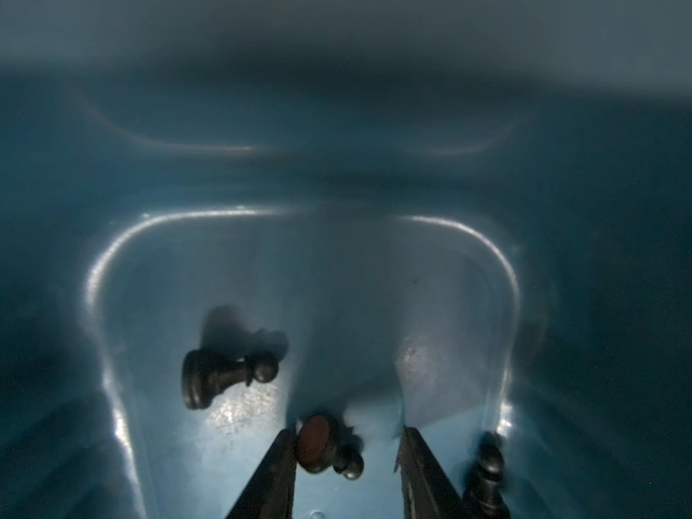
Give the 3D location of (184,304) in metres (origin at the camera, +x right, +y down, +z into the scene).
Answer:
(-0.048, 0.013, 0.085)

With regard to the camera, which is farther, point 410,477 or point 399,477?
point 399,477

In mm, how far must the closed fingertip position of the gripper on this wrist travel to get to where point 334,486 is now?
26

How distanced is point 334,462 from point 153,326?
0.071m

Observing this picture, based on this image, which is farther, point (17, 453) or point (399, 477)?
point (399, 477)

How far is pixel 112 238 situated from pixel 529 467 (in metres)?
0.145

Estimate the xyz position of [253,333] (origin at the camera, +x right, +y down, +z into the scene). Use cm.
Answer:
(-2.9, 2.1, 8.8)

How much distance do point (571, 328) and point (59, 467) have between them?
14.9cm

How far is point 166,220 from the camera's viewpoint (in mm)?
79

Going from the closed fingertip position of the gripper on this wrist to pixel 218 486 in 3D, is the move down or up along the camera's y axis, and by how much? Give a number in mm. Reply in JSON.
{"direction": "down", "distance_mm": 20}

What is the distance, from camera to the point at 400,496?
10.6 centimetres

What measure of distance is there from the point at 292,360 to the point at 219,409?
0.097ft

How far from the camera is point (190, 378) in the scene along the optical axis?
0.078 meters

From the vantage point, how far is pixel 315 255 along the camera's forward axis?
0.275 feet

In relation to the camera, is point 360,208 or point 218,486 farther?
point 218,486

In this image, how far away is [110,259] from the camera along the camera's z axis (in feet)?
0.261

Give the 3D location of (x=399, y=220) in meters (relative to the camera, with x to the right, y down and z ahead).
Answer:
(0.015, -0.010, 0.082)

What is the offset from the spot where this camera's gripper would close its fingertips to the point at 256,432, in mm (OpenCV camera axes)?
(-30, -1, 6)

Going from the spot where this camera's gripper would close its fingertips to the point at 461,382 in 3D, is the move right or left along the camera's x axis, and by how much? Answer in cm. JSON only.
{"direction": "right", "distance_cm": 4.0}

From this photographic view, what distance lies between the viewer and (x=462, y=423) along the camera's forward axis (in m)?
0.099

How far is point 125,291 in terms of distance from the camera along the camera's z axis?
0.083 metres

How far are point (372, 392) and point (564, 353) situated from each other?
0.191 feet

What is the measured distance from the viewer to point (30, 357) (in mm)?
72

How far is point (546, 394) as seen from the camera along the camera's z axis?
0.088 meters
